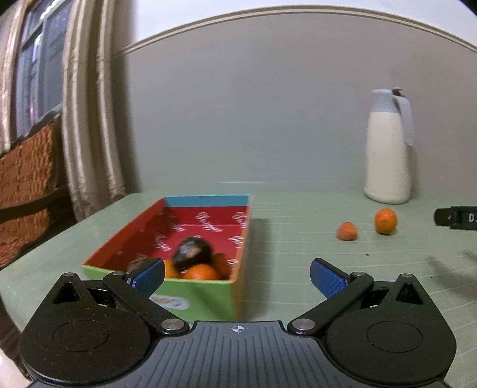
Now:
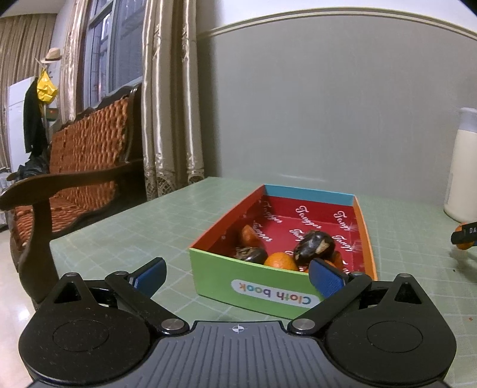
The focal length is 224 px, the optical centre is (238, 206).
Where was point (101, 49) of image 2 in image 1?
[32, 72]
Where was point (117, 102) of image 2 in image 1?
[44, 129]
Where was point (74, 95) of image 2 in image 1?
[8, 123]
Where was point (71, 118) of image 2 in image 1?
[7, 147]
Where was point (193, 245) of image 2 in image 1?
[85, 262]
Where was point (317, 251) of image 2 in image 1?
[188, 256]
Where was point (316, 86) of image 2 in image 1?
[221, 91]
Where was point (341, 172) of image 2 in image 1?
[252, 172]
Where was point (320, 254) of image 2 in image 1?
[195, 258]
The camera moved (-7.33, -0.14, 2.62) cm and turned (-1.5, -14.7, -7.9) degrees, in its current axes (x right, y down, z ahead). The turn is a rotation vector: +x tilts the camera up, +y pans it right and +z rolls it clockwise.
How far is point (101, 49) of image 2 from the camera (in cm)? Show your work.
Same point in image 1: (32, 72)
Lens distortion: too large to triangulate
Depth: about 133.6 cm
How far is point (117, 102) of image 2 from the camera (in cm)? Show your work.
Same point in image 1: (44, 129)
Lens distortion: too large to triangulate
Depth: about 79.5 cm
